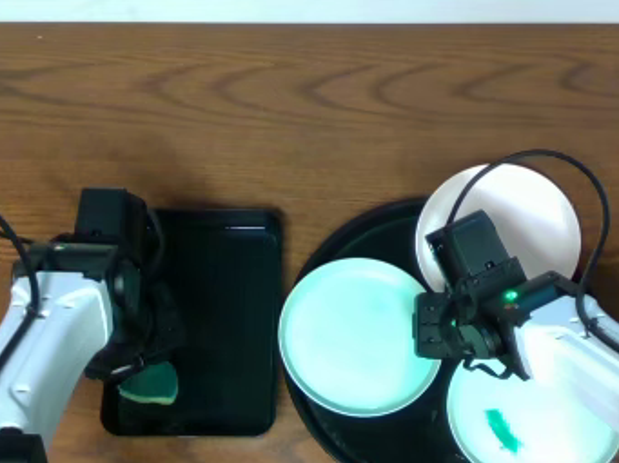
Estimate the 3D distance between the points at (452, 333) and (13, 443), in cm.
45.8
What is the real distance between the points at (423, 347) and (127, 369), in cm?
29.0
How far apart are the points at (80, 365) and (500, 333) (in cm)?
32.1
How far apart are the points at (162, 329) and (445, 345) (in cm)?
27.8
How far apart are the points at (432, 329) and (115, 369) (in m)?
0.312
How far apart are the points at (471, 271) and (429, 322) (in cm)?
12.8
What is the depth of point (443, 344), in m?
0.826
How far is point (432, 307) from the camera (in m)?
0.826
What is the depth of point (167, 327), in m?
0.796
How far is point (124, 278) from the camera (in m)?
0.635
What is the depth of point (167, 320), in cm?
79.8
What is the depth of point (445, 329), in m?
0.811
